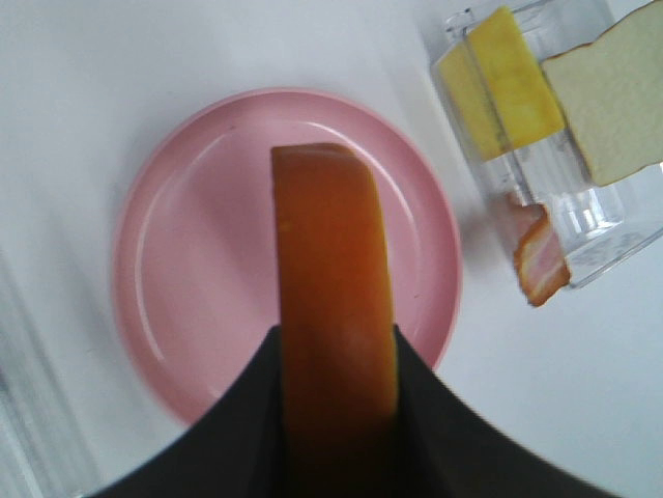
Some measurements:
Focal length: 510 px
Tell me the distance from the viewpoint to point <653, 227>.
Roughly 383 mm.
Please identify which of point <632, 287> and point <174, 66> is nearest the camera.
Point <174, 66>.
I'd like the distance from the camera to point <402, 436>.
Roughly 87 mm.
Where along the depth axis is point <248, 77>, counting from the camera?
Roughly 332 mm.
Point <107, 222> vs point <312, 319>, which is nearer the lens?
Point <312, 319>.
Distance between point <632, 287> and point <174, 66> please
Roughly 387 mm.
